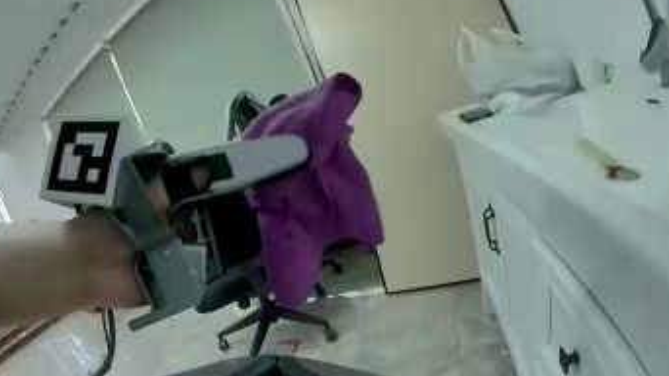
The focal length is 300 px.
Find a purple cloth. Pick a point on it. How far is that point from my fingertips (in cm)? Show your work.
Where the fingertips would meet: at (273, 356), depth ≈ 10.7 cm
Purple cloth: at (319, 206), depth ≈ 22.2 cm
Forward = object depth − fingertip depth = 22.2 − 10.7 = 11.5 cm
Right of the fingertips ≈ 2.8 cm
Down from the fingertips ≈ -6.0 cm
Straight-line distance = √(forward² + right² + down²) = √(11.5² + 2.8² + (-6.0)²) = 13.3 cm
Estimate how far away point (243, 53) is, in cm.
206.3
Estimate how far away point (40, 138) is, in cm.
308.3
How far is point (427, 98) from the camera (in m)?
1.221
